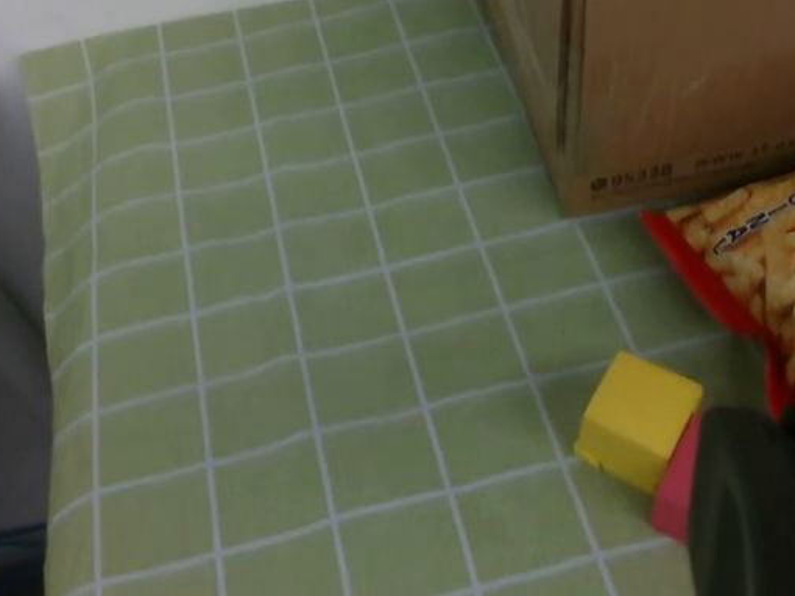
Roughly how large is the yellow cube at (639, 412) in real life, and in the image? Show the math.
Physical span ≈ 4.8 cm
Edge pixels: (610, 473), (662, 368)
Apparent span = √((662 − 610)² + (473 − 368)²) = 117 px
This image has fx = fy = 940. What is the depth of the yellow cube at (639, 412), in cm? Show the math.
Depth = focal length × physical span ÷ apparent span = 940 × 4.8 ÷ 117 = 38.6 cm
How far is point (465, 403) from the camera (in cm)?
41.0
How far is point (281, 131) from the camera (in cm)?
53.3
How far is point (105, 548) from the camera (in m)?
0.386
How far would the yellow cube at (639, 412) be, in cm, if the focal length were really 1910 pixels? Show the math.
Depth = focal length × physical span ÷ apparent span = 1910 × 4.8 ÷ 117 = 78.4 cm
